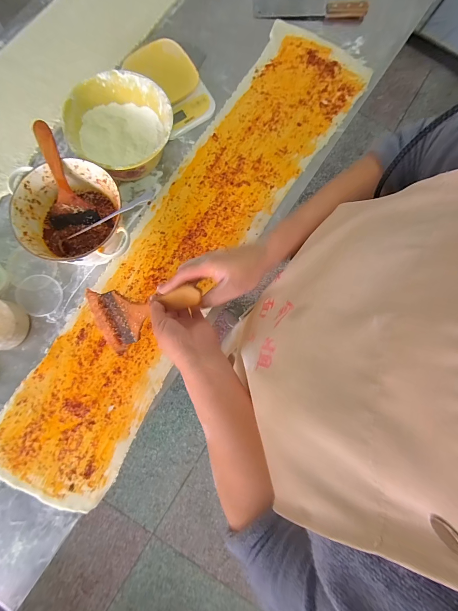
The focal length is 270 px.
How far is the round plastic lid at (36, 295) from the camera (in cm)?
55.4
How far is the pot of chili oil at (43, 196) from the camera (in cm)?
53.4
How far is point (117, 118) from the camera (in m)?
0.516
